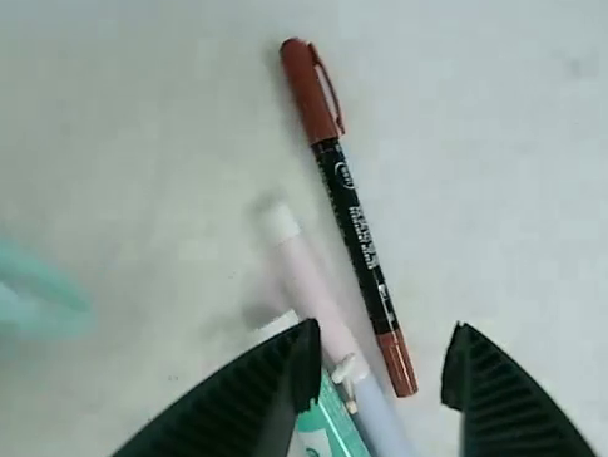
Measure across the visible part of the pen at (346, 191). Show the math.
Physical span ≈ 14.4 cm
Edge pixels: (295, 39), (415, 392)
Apparent span = sqrt((415 - 295)^2 + (392 - 39)^2) = 373 px
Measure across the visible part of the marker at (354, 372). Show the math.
Physical span ≈ 1.4 cm
Edge pixels: (337, 382), (369, 365)
Apparent span = sqrt((369 - 337)^2 + (382 - 365)^2) = 36 px
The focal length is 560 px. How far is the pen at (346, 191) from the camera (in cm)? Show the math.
Distance from the camera = focal length * physical span / apparent span = 560 * 14.4 / 373 = 21.6 cm
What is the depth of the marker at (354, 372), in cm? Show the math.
Distance from the camera = focal length * physical span / apparent span = 560 * 1.4 / 36 = 21.8 cm
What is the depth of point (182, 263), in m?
0.212
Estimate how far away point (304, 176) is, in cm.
22.4
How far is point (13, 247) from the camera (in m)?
0.202
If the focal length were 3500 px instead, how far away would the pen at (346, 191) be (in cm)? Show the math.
Distance from the camera = focal length * physical span / apparent span = 3500 * 14.4 / 373 = 135.1 cm
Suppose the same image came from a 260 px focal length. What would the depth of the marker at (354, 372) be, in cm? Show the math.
Distance from the camera = focal length * physical span / apparent span = 260 * 1.4 / 36 = 10.1 cm
